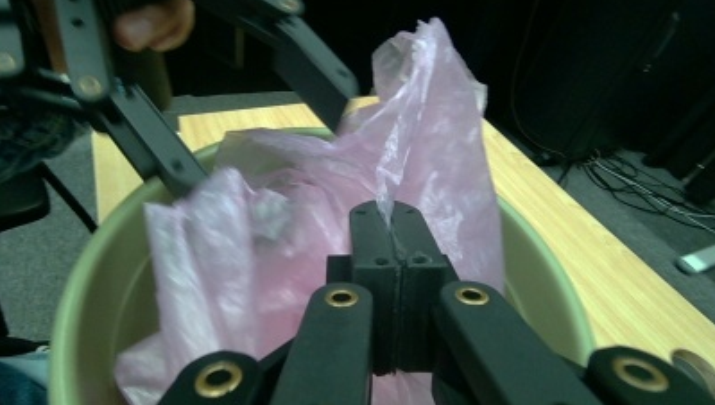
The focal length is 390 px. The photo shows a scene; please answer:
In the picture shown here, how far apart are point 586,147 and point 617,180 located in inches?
9.79

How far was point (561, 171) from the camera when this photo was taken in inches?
70.56

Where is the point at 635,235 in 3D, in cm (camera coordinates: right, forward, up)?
(110.8, 156.8, -13.3)

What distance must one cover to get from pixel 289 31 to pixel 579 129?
172.3 centimetres

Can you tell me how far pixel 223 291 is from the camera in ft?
0.398

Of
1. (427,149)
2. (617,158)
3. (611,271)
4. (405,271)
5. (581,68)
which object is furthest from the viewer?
(617,158)

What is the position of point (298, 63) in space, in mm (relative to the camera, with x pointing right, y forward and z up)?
(-25, 164, 59)

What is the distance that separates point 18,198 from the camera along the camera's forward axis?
38.2 centimetres

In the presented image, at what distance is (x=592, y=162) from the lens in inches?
73.01

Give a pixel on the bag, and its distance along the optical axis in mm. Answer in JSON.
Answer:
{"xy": [427, 124], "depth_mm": 159}

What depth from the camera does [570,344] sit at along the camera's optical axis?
16.8cm

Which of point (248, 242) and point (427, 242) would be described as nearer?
point (427, 242)

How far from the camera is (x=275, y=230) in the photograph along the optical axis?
0.463 feet

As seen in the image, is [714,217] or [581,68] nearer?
[581,68]

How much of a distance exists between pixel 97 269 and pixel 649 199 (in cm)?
213.6

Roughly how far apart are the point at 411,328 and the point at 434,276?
12mm

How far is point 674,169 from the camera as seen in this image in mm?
1911

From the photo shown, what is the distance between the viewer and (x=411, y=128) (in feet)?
0.492
